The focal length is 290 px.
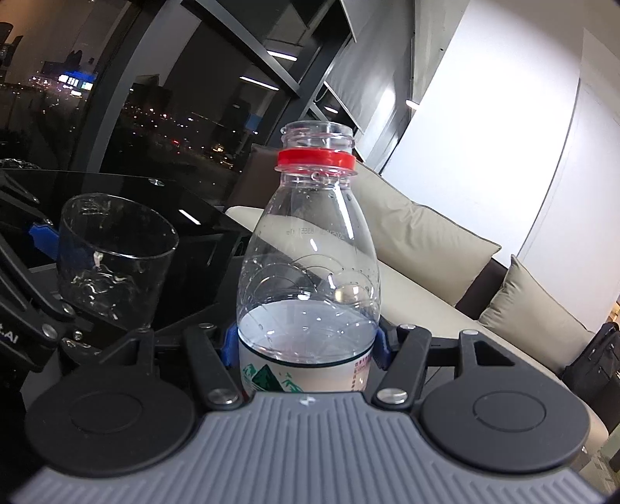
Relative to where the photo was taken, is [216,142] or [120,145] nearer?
[120,145]

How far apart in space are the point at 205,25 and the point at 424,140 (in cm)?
128.5

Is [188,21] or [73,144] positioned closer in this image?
[73,144]

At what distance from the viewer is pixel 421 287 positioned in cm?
112.5

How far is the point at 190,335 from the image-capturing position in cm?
9.3

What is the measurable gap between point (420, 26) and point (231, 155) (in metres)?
2.768

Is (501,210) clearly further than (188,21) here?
Yes

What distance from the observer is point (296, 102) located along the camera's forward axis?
2020mm

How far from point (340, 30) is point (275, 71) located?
0.836 meters

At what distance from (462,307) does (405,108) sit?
470.6cm

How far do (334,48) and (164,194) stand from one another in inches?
83.21

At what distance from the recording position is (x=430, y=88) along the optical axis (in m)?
1.322

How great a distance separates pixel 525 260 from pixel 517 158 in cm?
54.8

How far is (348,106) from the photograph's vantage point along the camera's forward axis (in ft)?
8.521

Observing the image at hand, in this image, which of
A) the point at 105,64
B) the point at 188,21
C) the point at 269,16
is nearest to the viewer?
the point at 105,64

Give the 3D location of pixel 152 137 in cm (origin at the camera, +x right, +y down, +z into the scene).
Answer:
(-79.2, -55.6, 124.8)

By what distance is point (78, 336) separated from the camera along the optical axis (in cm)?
12.7

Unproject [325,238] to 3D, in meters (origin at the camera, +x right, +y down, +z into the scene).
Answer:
(0.006, -0.003, 0.095)

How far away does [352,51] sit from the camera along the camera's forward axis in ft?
6.708

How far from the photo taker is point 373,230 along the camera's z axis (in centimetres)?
116.8

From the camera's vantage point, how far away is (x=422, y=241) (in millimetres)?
1135

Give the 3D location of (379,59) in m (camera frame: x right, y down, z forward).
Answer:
(0.782, -1.986, 2.522)

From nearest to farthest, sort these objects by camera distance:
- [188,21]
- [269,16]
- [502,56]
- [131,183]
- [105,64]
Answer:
[131,183] → [105,64] → [188,21] → [502,56] → [269,16]
